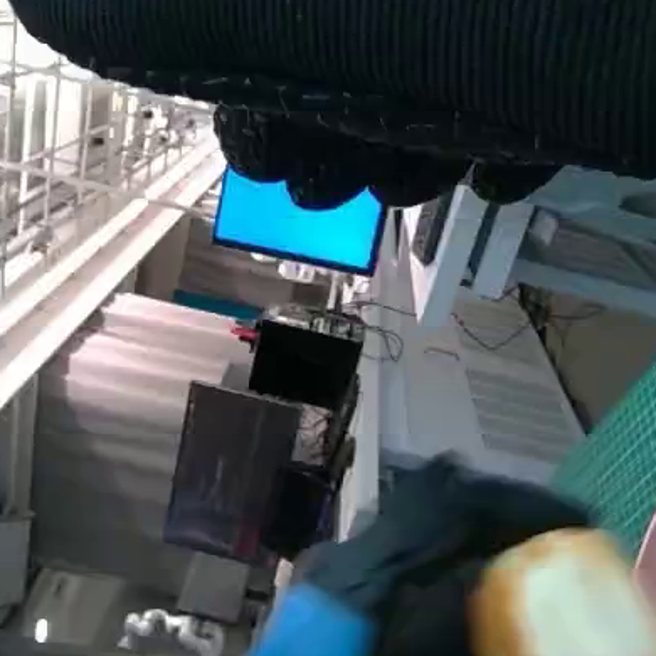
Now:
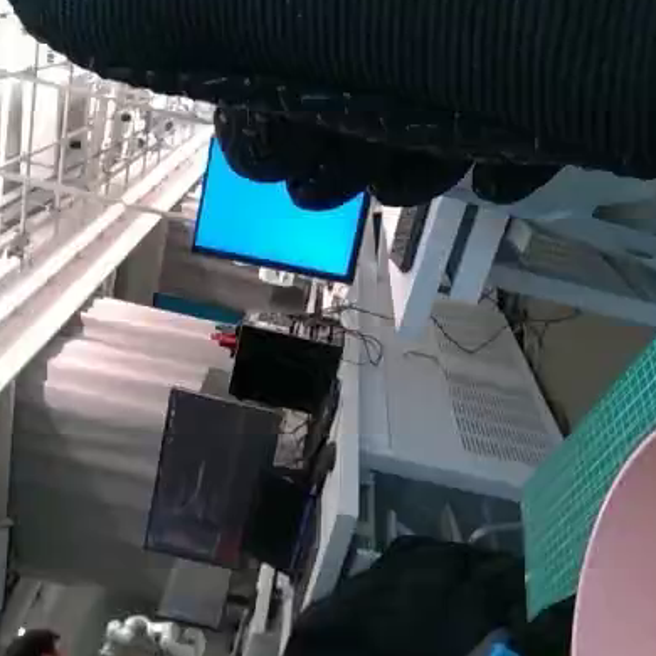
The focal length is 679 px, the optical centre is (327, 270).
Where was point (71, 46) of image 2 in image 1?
on the gripper
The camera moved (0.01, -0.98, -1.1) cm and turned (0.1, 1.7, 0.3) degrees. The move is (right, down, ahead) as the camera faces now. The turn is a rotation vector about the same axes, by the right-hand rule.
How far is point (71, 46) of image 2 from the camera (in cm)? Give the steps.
Same point in image 1: it moves with the camera, so can't triangulate
Depth: about 8.1 cm
